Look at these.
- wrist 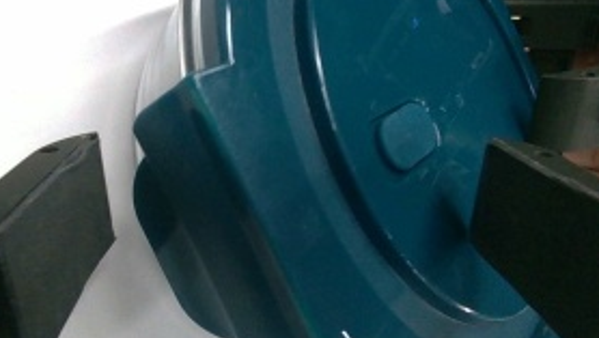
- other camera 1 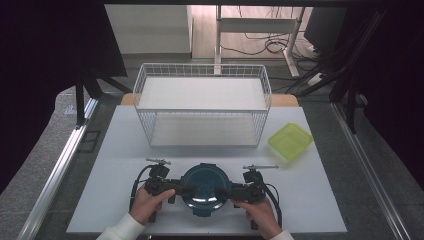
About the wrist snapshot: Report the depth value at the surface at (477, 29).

151 millimetres

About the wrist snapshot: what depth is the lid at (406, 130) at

99 millimetres

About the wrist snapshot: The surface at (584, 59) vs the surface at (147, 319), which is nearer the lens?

the surface at (147, 319)

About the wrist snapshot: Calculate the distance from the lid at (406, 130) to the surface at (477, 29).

72 millimetres

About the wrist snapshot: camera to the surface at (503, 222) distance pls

95 millimetres

